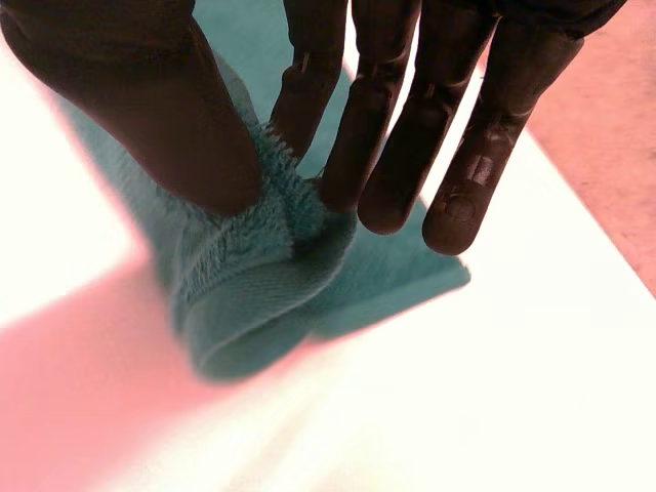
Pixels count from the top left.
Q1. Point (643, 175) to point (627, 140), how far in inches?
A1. 2.1 inches

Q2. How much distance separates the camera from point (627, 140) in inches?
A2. 21.6 inches

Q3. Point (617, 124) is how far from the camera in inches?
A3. 21.6 inches

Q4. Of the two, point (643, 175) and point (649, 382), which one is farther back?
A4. point (643, 175)

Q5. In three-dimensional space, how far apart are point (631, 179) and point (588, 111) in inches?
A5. 4.5 inches

